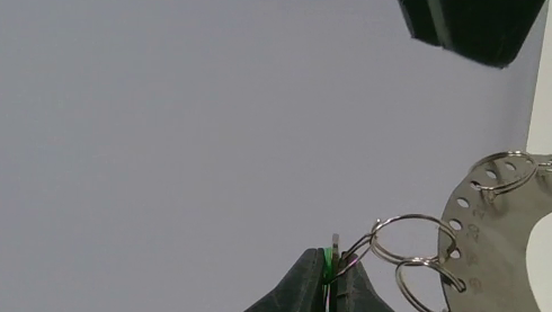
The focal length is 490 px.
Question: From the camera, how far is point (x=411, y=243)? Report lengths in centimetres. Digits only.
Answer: 58.8

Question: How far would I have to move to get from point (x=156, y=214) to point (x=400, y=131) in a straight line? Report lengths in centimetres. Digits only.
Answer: 31.0

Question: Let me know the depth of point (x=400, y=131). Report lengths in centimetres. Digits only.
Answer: 60.8

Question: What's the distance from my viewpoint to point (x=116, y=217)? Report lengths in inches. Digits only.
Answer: 22.6

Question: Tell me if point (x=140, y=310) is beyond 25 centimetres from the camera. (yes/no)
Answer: yes

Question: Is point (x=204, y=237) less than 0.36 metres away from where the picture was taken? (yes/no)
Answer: no

